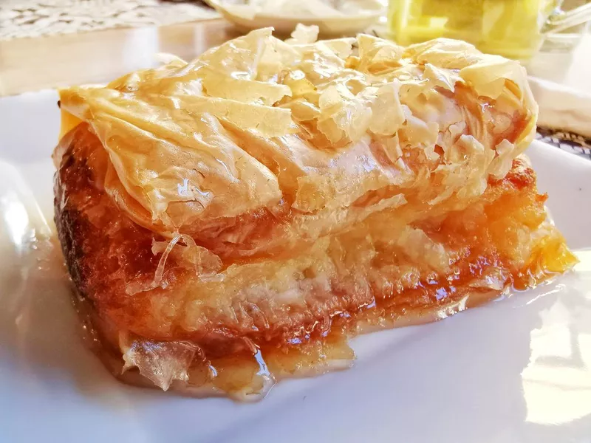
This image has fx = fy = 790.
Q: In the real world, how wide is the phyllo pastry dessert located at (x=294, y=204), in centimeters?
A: 6.6
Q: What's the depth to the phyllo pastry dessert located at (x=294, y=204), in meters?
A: 0.141
